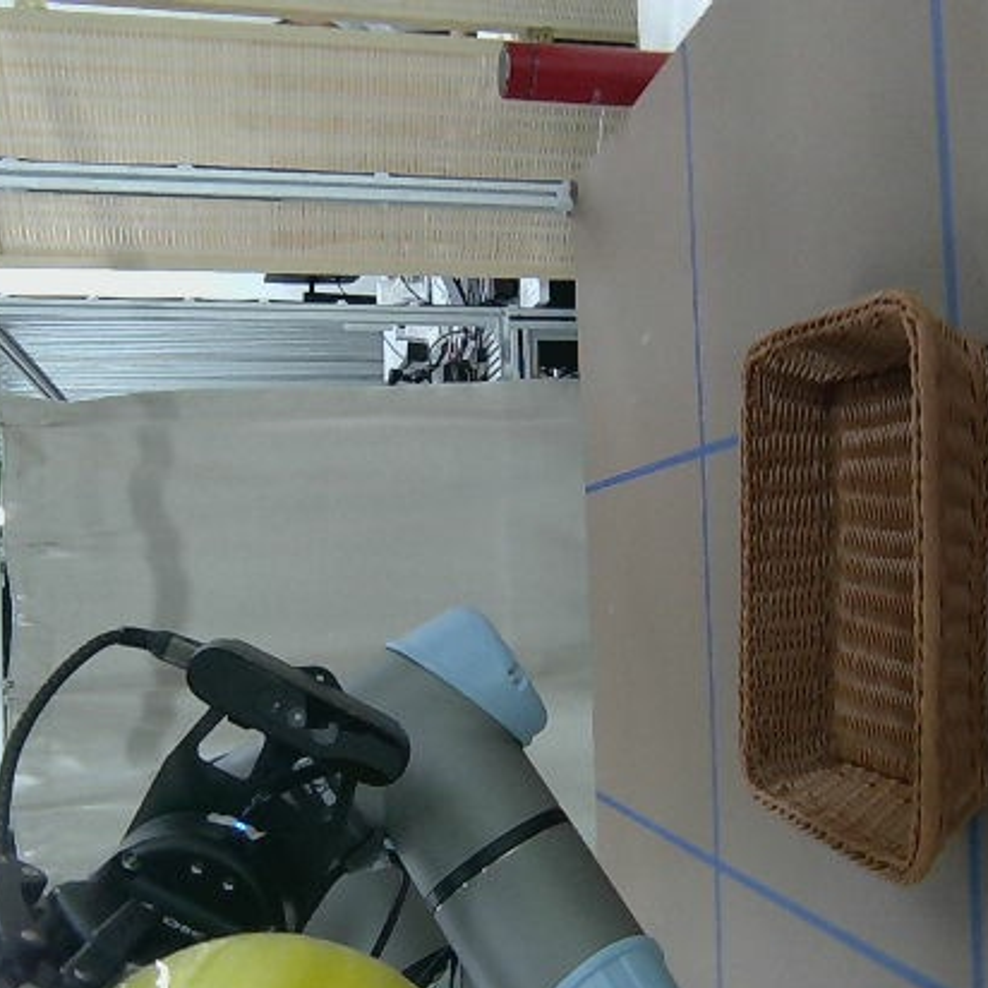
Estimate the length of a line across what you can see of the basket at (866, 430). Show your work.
True size ≈ 34.9 cm
Edges: (868, 300), (868, 864)
Size in pixels = 864 - 300 = 564 px
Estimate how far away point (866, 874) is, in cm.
82.6
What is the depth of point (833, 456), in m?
0.83
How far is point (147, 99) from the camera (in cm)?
172.3
